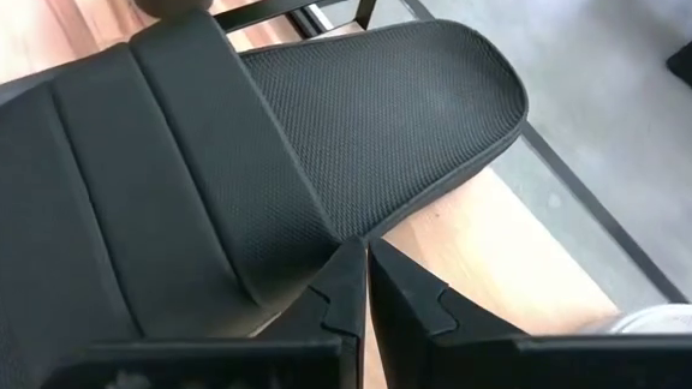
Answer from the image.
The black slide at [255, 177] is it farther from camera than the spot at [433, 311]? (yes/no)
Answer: Yes.
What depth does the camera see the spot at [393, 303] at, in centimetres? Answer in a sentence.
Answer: The spot at [393, 303] has a depth from the camera of 7.6 centimetres.
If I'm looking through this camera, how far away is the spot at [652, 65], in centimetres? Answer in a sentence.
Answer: The spot at [652, 65] has a depth from the camera of 194.8 centimetres.
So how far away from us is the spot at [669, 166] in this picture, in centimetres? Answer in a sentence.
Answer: The spot at [669, 166] has a depth from the camera of 167.4 centimetres.
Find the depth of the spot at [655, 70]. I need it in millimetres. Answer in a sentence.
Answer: From the viewpoint of this photo, the spot at [655, 70] is 1934 millimetres away.
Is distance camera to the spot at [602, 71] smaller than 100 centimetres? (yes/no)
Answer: No.
